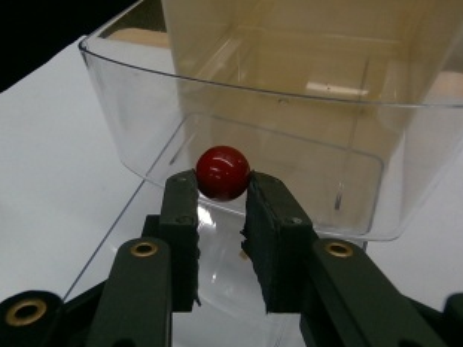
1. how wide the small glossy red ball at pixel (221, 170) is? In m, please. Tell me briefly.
Maybe 0.018 m.
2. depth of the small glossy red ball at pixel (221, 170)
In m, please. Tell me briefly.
It's roughly 0.107 m from the lens.
